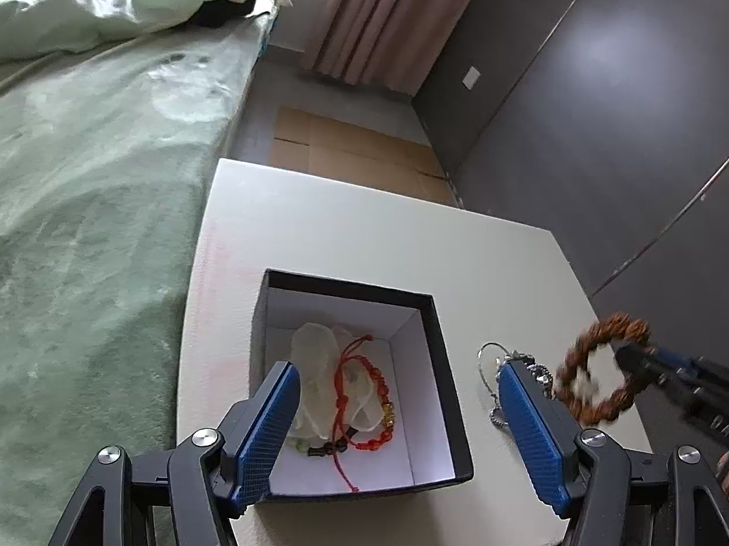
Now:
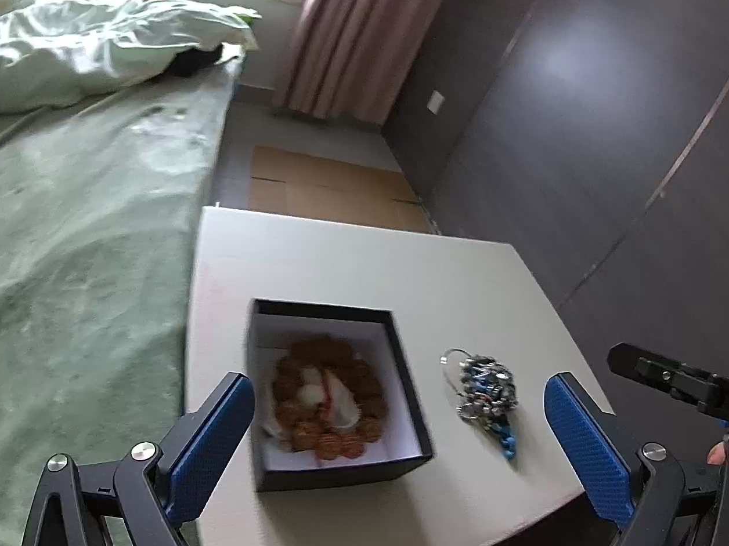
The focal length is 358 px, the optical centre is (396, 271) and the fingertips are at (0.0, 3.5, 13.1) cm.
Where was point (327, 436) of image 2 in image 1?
[344, 441]
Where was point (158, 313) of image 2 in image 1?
[153, 278]
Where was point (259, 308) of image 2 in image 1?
[272, 281]
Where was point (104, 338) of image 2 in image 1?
[88, 305]
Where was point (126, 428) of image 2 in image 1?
[104, 415]
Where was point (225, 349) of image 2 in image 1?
[227, 326]
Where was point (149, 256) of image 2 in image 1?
[150, 211]
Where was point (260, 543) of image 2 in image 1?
out of view
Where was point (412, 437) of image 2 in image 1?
[444, 448]
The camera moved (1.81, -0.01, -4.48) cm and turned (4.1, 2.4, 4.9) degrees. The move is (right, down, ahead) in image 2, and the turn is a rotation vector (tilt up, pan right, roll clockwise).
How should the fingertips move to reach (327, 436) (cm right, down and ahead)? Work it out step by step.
In image 1: (344, 441)
Lens distortion: large, but it mostly cancels out here
Corrected for the turn = (344, 441) rotated by (-4.1, -2.4, -4.9) degrees = (343, 479)
Parallax in y = 479 - 436 = 43 px
Pixels from centre = 479 - 271 = 208 px
Depth = (focal length · move down - pixels from centre · move ahead) / parallax = (358 · (-0.01) - 208 · (-4.48)) / 43 = (-3.58 - (-931.84)) / 43 = 928.26 / 43 = 21.6 cm
Right of the camera ≈ -4.5 cm
Down from the camera ≈ 10.9 cm
Offset = (right, down, depth) - fingertips = (-4.5, 10.9, 21.6) - (0.0, 3.5, 13.1) = (-4.5, 7.4, 8.5) cm
Would closing now pinch that exact spot? no
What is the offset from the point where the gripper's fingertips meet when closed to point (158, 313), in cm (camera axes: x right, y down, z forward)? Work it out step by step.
In image 1: (153, 278)
Lens distortion: too large to triangulate
Depth ≈ 24.0 cm
Right of the camera ≈ -19.1 cm
Down from the camera ≈ 3.4 cm
Offset = (right, down, depth) - fingertips = (-19.1, 3.4, 24.0) - (0.0, 3.5, 13.1) = (-19.1, -0.1, 10.9) cm
Would closing now pinch that exact spot? no
